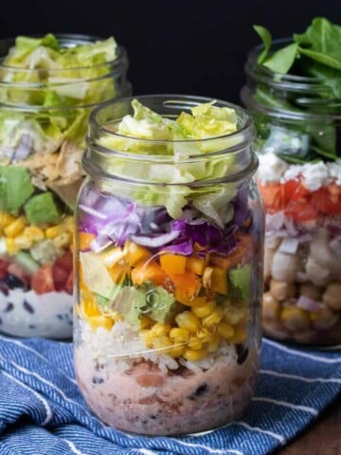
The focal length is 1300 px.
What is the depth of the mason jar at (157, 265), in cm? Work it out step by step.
Edges: (168, 94), (168, 434)
True size ~ 14.9 cm
Size in pixels = 434 - 94 = 340 px
Distance from the camera = focal length * true size / size in pixels = 1300 * 14.9 / 340 = 57.0 cm
